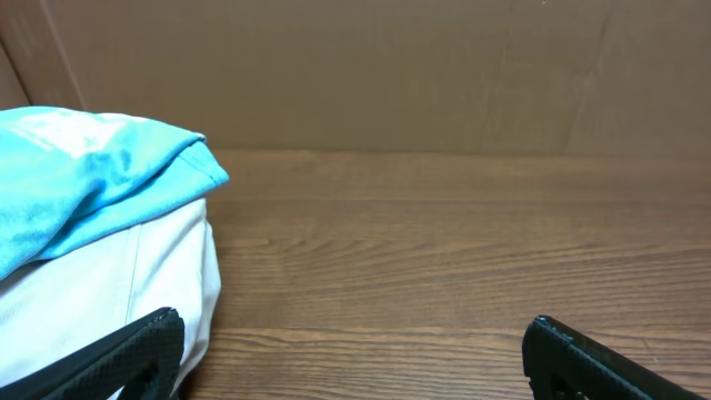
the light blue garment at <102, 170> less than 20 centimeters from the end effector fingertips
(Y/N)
N.
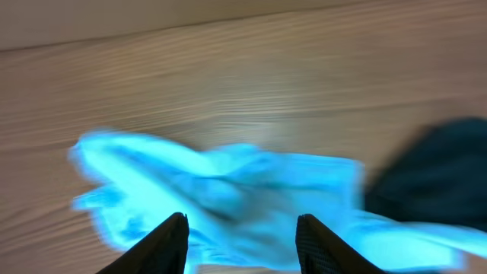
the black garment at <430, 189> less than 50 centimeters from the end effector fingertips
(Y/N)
Y.
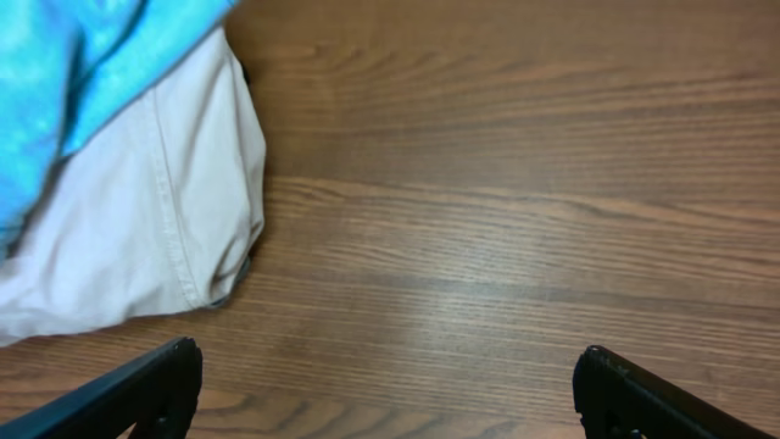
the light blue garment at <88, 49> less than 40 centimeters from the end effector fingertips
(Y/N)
Y.
